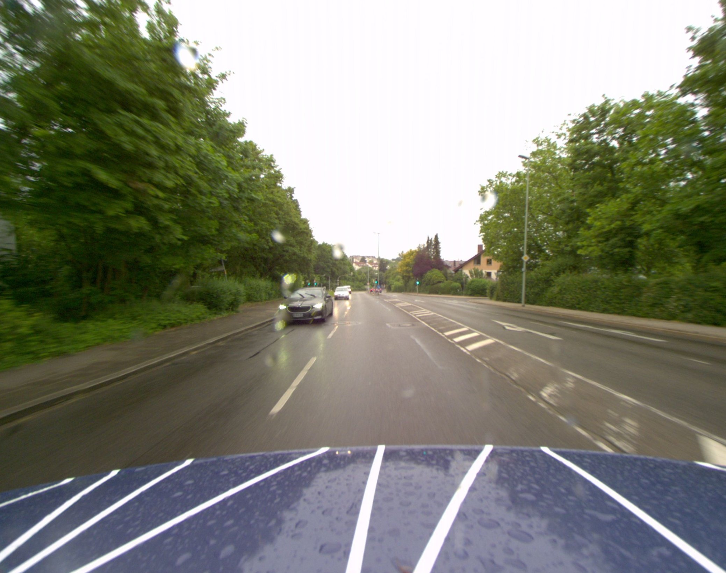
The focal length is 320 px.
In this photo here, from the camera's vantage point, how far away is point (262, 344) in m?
9.54

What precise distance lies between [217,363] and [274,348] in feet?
5.30

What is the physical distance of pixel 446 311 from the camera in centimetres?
1874

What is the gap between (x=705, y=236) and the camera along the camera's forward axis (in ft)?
35.6

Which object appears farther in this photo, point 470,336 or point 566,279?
point 566,279

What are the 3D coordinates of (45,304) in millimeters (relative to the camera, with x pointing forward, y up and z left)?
(9542, -508, 8876)

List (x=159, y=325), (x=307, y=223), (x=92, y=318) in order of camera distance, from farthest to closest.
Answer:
(x=307, y=223)
(x=92, y=318)
(x=159, y=325)

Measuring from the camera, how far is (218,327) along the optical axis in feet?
41.7

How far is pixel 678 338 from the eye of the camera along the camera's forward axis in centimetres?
950

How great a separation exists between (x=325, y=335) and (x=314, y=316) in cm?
244

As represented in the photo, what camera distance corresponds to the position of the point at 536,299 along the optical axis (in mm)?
22017

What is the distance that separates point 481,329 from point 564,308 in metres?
11.2

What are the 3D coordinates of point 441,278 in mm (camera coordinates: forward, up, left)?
(55764, 1495, -14309)

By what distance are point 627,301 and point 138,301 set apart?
2108 centimetres

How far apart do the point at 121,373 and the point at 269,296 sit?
2217cm

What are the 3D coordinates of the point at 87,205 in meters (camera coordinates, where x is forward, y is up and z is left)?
(6.35, 1.52, 5.15)

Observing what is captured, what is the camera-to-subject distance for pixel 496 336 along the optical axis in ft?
32.1

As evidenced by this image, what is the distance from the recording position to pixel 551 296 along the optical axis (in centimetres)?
2016

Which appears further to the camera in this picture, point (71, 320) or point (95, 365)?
point (71, 320)

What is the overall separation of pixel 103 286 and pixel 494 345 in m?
14.9

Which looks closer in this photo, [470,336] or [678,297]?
[470,336]

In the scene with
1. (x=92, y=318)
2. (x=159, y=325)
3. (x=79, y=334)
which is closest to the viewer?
(x=79, y=334)

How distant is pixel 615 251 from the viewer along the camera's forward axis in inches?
580
